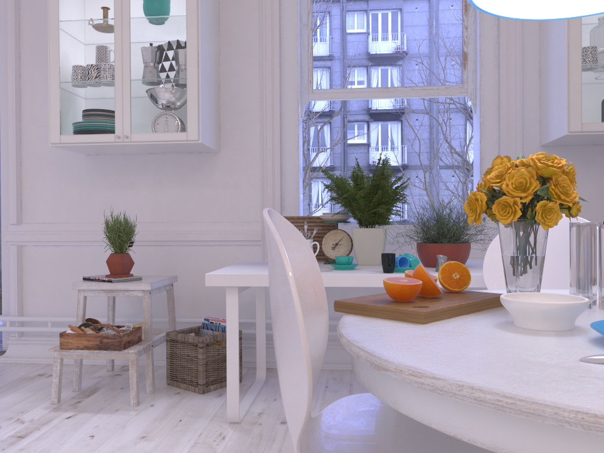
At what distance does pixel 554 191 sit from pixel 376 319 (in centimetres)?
46

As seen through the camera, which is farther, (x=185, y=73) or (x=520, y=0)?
(x=185, y=73)

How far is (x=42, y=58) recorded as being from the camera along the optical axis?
3348mm

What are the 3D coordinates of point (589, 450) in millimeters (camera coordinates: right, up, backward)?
(294, -229, -567)

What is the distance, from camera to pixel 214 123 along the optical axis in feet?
10.2

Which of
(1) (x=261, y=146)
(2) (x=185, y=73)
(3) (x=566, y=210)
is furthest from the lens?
(1) (x=261, y=146)

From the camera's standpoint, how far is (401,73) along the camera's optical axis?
3276 millimetres

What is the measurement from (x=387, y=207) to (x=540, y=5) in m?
1.09

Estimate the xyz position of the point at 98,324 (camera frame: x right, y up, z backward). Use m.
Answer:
(-0.95, -0.46, -2.60)

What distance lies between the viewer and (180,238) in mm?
3241

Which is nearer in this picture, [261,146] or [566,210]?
[566,210]

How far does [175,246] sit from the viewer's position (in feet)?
10.7

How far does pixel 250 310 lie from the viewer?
3.23m

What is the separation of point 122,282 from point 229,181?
0.86 meters

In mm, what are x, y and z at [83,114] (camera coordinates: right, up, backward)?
(-1140, 585, -2908)

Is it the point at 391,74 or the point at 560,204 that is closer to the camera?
the point at 560,204

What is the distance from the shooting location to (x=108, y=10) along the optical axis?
2.89m

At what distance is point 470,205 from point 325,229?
1.65m

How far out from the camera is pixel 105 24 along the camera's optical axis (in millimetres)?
2893

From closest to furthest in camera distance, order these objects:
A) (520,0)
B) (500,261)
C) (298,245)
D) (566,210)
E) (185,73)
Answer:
(298,245) < (566,210) < (520,0) < (500,261) < (185,73)

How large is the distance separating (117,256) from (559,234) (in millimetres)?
2007

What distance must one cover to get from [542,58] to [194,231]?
7.08 feet

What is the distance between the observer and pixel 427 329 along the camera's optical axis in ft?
3.21
